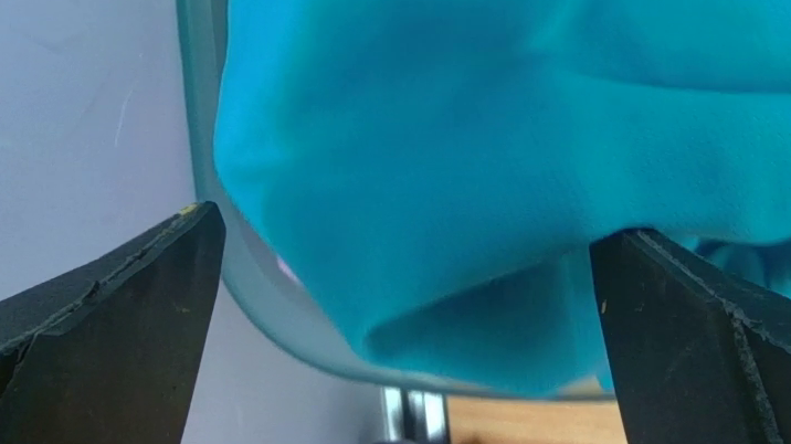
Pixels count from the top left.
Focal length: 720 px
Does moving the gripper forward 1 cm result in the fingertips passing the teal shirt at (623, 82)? No.
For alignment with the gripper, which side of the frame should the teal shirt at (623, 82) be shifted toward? Left.
